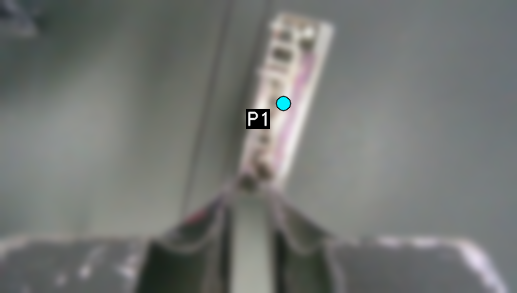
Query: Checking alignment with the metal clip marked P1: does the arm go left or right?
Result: right
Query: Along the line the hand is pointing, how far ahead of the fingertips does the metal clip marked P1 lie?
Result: 3.3 centimetres along the approach axis.
